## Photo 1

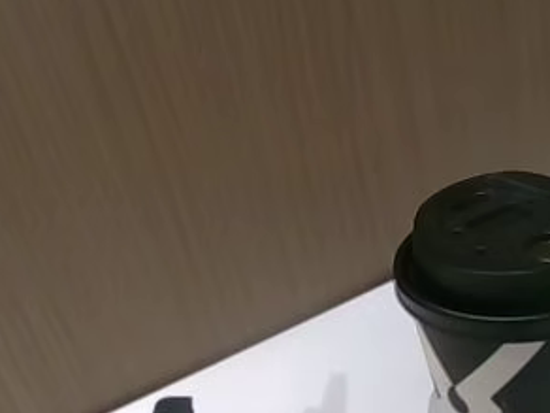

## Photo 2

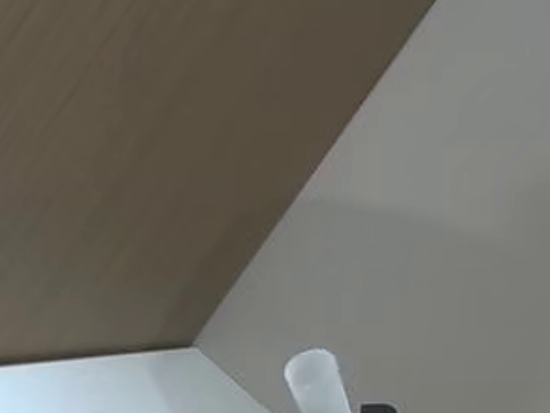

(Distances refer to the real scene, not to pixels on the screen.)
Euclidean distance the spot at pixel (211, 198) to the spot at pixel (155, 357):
7in.
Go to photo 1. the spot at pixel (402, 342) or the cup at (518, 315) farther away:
The spot at pixel (402, 342).
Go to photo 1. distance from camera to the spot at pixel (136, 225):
15in.
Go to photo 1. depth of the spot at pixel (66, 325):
15in.
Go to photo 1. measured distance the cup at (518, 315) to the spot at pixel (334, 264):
8in.
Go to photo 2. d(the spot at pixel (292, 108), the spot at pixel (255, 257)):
8in.
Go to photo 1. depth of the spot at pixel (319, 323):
16in.
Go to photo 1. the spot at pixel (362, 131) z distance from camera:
16in.
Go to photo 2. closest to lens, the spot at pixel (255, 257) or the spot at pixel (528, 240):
The spot at pixel (528, 240).
